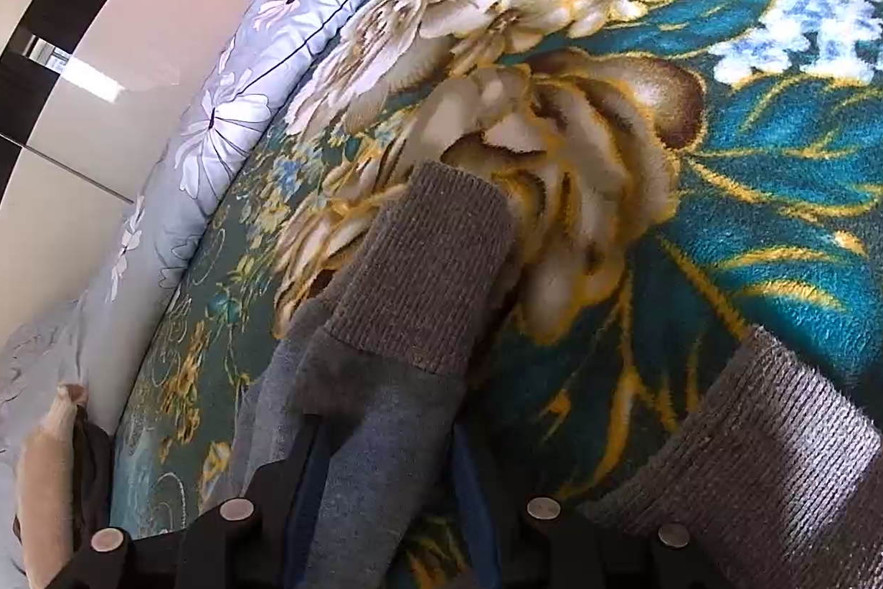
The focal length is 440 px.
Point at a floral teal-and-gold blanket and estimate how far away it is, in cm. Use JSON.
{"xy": [684, 39], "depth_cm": 11.1}
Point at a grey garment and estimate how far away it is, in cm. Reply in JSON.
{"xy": [374, 356], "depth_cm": 11.9}
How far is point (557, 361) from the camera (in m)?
0.114
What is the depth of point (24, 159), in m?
1.158
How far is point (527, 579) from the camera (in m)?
0.062
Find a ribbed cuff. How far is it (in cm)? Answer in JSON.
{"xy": [413, 301], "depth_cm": 12.2}
